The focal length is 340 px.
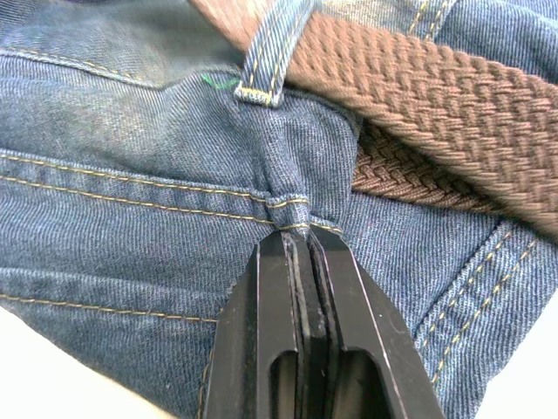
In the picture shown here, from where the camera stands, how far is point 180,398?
0.281 feet

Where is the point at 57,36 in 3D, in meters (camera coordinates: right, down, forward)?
(-0.084, -0.064, 0.130)

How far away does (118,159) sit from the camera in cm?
10.8

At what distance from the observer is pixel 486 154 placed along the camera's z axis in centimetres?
9.2

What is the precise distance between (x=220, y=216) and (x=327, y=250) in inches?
1.45

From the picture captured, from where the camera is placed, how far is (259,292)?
0.212 feet

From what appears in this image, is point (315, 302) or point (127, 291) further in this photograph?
point (127, 291)

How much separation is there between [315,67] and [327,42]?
0.033 ft

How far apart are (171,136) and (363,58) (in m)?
0.06

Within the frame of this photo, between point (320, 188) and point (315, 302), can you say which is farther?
point (320, 188)

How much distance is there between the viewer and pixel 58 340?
0.09 metres

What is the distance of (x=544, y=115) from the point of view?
0.09 meters

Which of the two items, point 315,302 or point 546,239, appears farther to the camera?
point 546,239

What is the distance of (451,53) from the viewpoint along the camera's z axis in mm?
99

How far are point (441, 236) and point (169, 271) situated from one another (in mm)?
79

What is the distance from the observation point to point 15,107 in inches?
4.54

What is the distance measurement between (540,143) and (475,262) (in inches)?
1.42

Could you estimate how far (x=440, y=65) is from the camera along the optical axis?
9.8 cm

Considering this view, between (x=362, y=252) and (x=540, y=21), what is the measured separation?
0.299 ft

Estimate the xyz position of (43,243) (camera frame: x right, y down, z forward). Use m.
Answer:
(-0.069, 0.012, 0.100)

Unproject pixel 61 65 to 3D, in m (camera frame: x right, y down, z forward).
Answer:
(-0.078, -0.050, 0.123)
